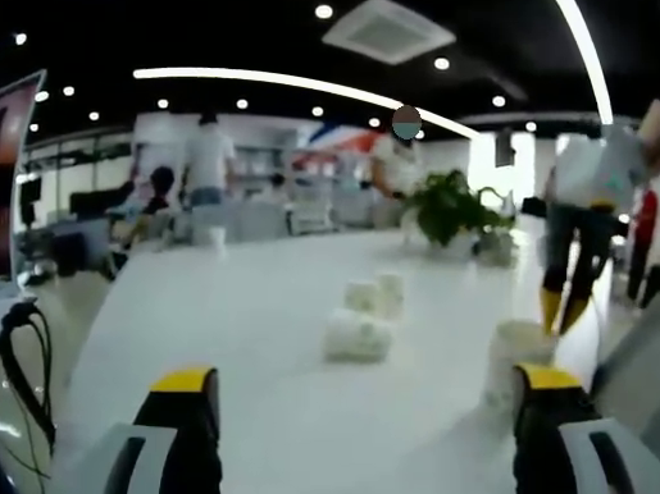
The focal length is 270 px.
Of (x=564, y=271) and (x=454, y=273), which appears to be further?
(x=454, y=273)

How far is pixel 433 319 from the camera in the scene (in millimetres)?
466

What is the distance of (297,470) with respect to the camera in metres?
0.179

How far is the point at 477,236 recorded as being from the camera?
3.006 feet

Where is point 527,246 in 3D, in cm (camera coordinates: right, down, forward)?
(105.4, -1.0, 119.4)

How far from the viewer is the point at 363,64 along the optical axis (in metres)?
3.393

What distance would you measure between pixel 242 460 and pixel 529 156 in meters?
6.314

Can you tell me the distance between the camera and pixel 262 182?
5.099m

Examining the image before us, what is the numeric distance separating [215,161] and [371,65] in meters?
2.800

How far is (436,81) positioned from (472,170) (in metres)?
2.799

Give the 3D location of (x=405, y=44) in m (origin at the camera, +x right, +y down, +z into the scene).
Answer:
(0.653, -1.945, 2.001)

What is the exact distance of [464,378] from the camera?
29.4 centimetres

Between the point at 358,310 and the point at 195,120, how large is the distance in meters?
5.285

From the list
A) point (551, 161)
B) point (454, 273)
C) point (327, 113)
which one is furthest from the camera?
point (327, 113)

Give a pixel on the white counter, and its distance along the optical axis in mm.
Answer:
[267,324], 451 mm

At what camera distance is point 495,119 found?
423.3 cm

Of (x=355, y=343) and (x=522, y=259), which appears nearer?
(x=355, y=343)

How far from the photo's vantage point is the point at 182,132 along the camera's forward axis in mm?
4210
